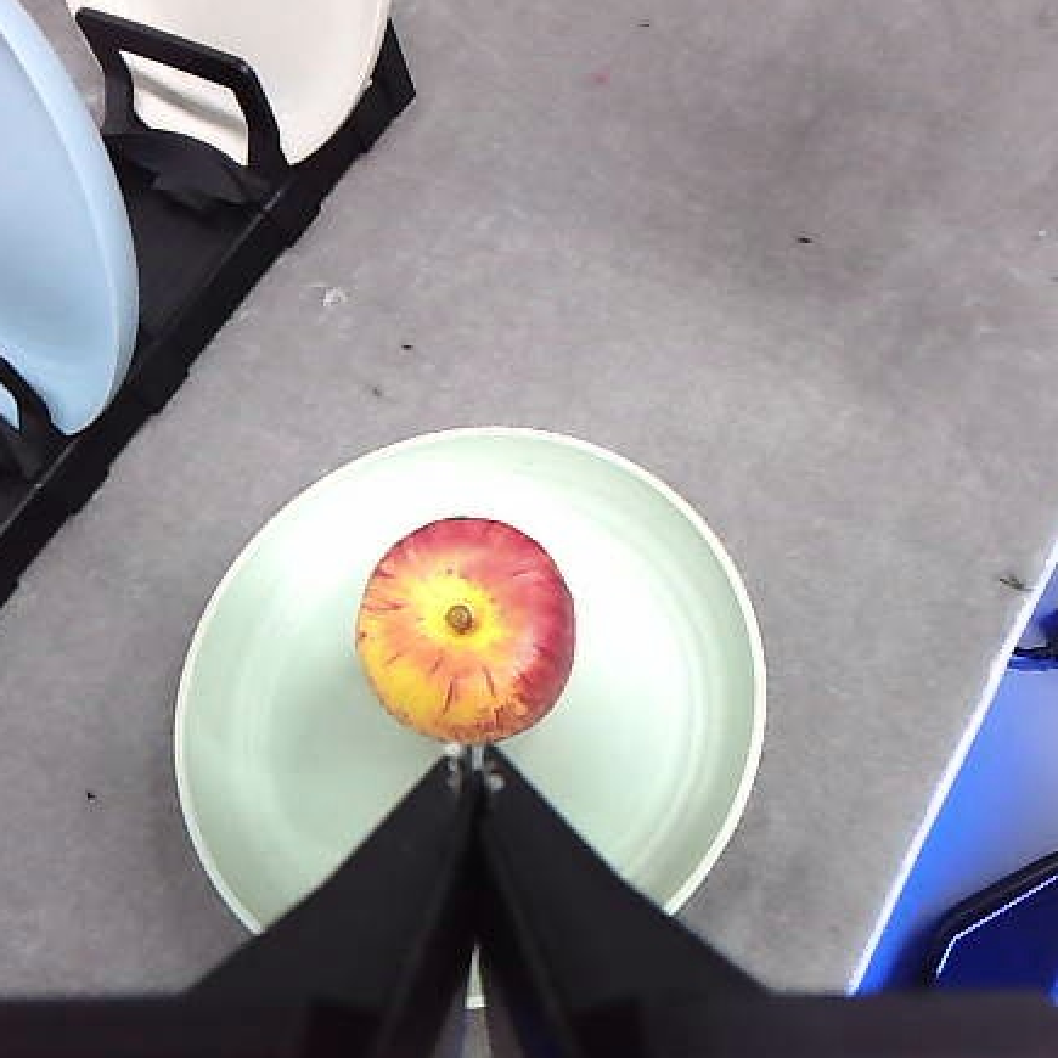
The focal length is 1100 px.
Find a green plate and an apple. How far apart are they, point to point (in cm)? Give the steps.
Green plate: pixel (290, 755), depth: about 39.5 cm
Apple: pixel (468, 606), depth: about 33.3 cm
Difference across the image: about 8.5 cm
Depth difference = 39.5 - 33.3 = 6.2 cm
Total distance = sqrt(difference across the image^2 + depth difference^2) = sqrt(8.5^2 + 6.2^2) = 10.5 cm
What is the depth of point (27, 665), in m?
0.44
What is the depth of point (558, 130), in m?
0.51
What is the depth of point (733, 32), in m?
0.51
